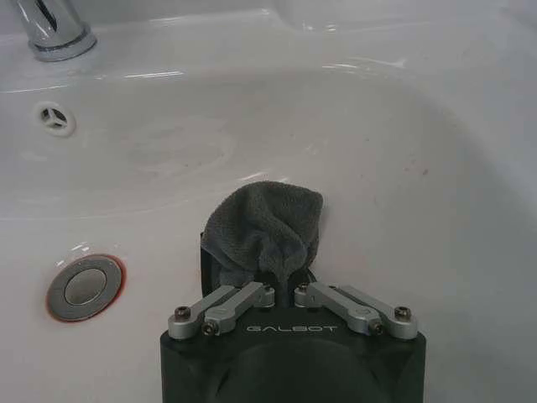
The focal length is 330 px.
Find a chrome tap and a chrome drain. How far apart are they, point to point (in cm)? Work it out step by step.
Chrome tap: at (53, 28), depth ≈ 25.0 cm
Chrome drain: at (85, 286), depth ≈ 27.4 cm
Offset in the image plane ≈ 20.6 cm
Depth offset = 27.4 - 25.0 = 2.4 cm
Total distance = sqrt(offset in the image plane^2 + depth offset^2) = sqrt(20.6^2 + 2.4^2) = 20.7 cm
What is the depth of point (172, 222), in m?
0.29
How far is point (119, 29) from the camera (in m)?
0.28
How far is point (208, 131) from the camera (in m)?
0.26
